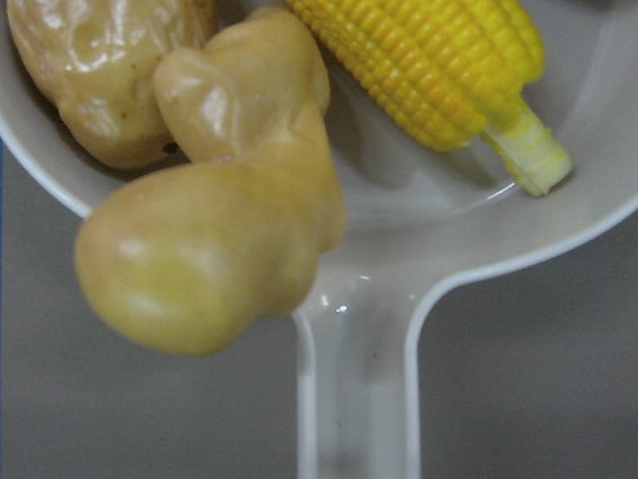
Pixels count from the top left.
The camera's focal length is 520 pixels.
- Compared to the surface at (308, 208), how much farther from the lens is the surface at (84, 472)?
A) 2in
B) 6in
C) 1in
D) 3in
- D
- Distance of the surface at (94, 185) from the lens?
A) 10in
B) 6in
C) 3in
D) 17in
- B
- How far do you reckon the surface at (157, 45) is from the surface at (84, 472)?
A) 6in
B) 13in
C) 27in
- A
- Camera-to-surface at (468, 63) range?
A) 6in
B) 3in
C) 2in
- A
- is the surface at (138, 349) nearer to camera compared to the surface at (157, 45)
A) Yes
B) No
- B
- Roughly how far is the surface at (308, 208) from the surface at (138, 349) in the actual scene?
A) 4in
B) 8in
C) 1in
D) 2in
- A
- Could you estimate how far the surface at (159, 17) is from the camera?
A) 5in
B) 3in
- A
